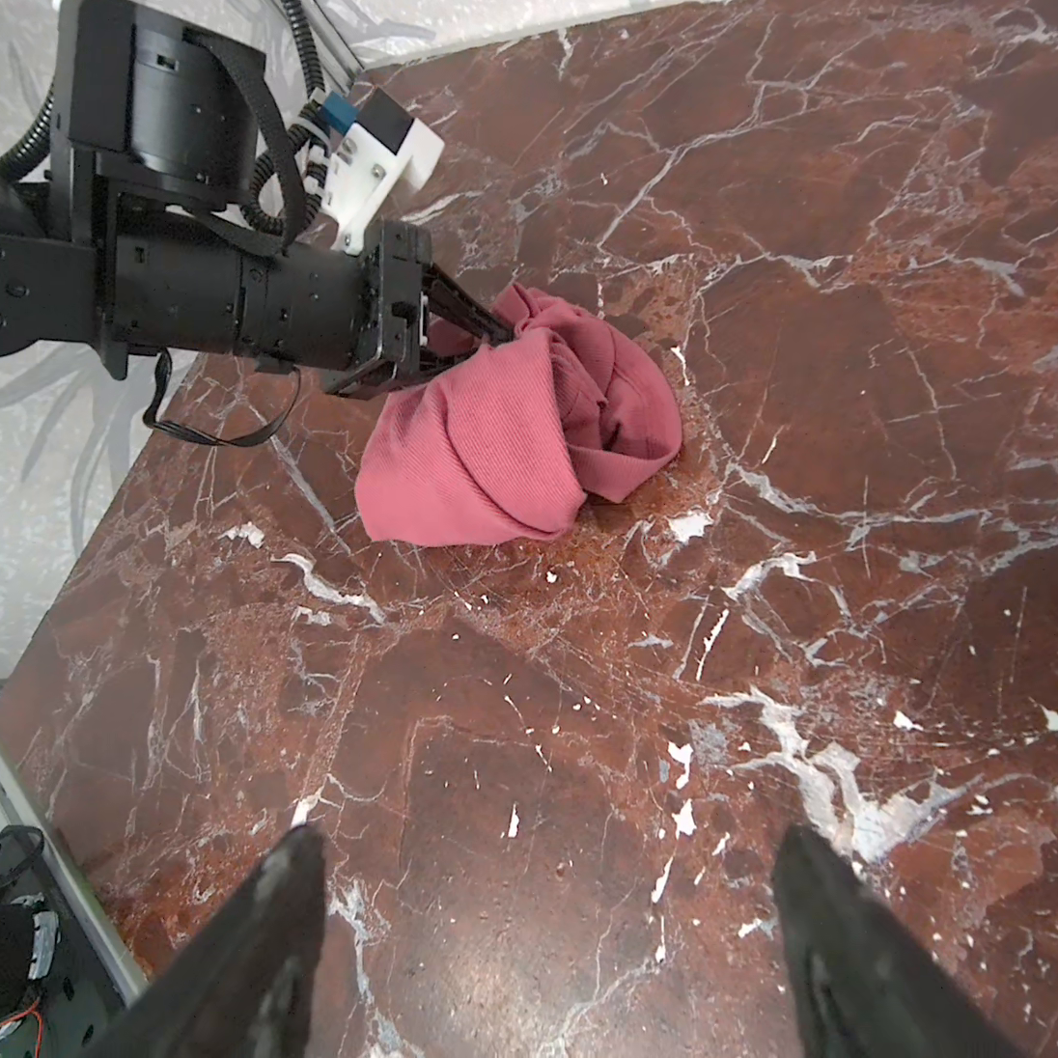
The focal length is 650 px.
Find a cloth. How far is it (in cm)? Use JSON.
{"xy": [548, 420], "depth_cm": 30.5}
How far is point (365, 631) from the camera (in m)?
0.401
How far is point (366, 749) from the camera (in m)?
0.366
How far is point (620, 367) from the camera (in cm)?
35.6
